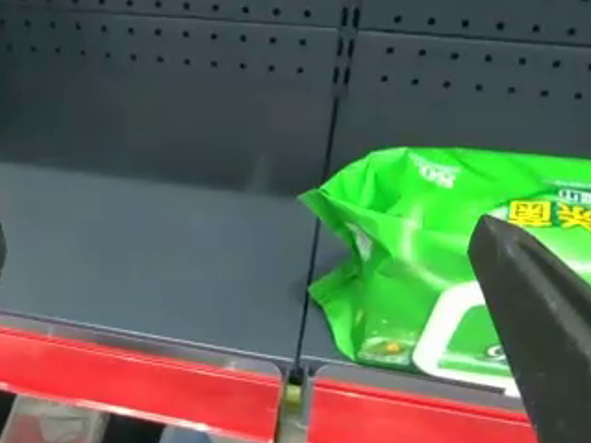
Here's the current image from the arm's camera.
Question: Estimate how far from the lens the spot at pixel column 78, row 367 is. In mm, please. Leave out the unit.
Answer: 322

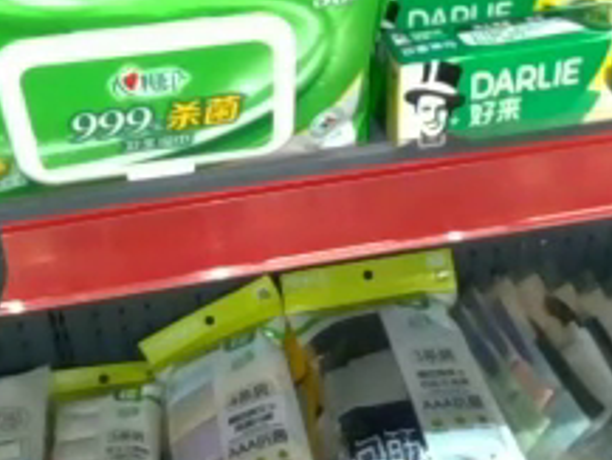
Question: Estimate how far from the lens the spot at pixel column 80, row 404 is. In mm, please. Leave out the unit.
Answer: 827

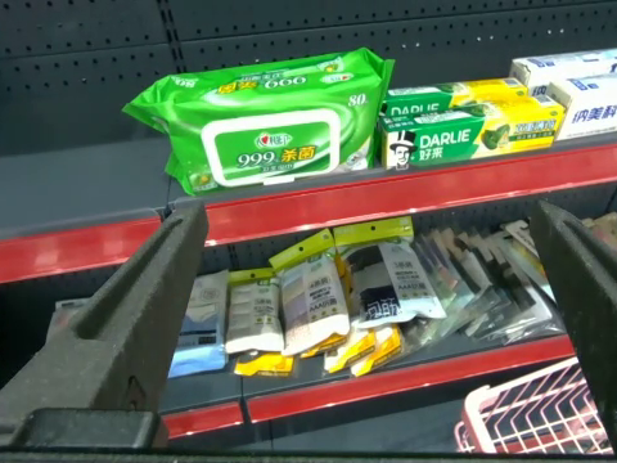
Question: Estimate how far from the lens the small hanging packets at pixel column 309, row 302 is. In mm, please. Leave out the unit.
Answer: 819

